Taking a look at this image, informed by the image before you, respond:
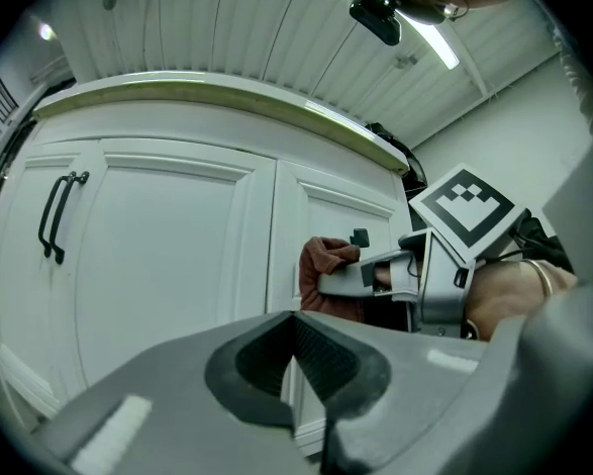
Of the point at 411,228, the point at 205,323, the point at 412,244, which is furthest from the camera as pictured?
the point at 411,228

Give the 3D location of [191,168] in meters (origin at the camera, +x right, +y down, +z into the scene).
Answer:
(-0.134, -0.089, 0.160)

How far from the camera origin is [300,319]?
97mm

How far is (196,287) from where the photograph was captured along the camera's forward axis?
0.141 meters

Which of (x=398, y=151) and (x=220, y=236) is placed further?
(x=398, y=151)

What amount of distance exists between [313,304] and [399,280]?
0.307ft

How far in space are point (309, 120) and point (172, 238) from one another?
288 millimetres

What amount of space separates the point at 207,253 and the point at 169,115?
233 millimetres

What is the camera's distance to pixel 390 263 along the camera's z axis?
4.56 inches

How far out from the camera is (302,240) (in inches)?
7.94

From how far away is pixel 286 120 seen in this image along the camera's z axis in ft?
0.774

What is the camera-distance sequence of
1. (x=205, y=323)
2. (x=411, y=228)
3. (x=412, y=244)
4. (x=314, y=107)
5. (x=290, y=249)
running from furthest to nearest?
(x=411, y=228)
(x=314, y=107)
(x=290, y=249)
(x=205, y=323)
(x=412, y=244)

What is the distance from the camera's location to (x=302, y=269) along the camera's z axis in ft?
0.550

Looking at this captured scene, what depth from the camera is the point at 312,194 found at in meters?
0.226

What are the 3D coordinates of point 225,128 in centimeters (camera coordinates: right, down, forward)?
(-10.7, -16.7, 18.9)

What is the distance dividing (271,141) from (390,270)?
23.8 centimetres

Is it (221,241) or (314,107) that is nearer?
(221,241)

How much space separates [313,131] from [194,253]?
0.952 ft

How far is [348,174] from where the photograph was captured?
0.269m

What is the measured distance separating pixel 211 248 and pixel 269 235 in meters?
0.069

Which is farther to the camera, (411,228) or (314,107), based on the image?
(411,228)

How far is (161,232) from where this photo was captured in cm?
13.5

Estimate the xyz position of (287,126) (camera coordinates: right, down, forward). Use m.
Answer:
(-0.015, -0.201, 0.238)
